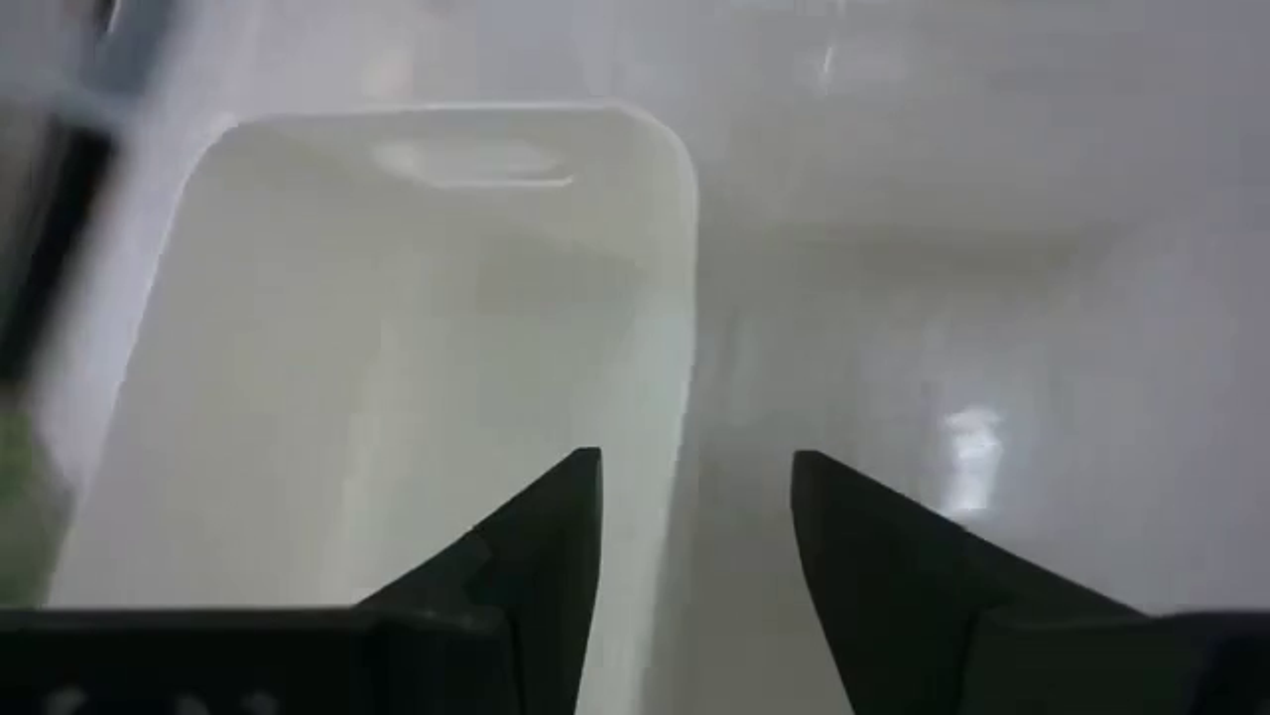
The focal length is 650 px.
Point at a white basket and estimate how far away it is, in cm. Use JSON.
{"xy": [399, 378], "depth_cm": 23.1}
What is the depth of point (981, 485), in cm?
18.0
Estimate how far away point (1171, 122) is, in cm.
18.6
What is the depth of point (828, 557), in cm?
8.9
